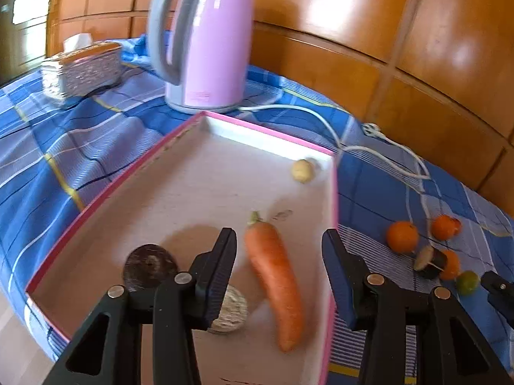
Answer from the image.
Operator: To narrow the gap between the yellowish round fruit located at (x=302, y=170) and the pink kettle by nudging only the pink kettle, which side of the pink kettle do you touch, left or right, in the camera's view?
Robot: left
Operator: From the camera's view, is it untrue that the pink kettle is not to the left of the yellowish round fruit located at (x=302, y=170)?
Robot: yes
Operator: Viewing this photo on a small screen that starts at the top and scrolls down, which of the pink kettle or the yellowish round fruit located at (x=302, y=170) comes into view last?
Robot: the yellowish round fruit
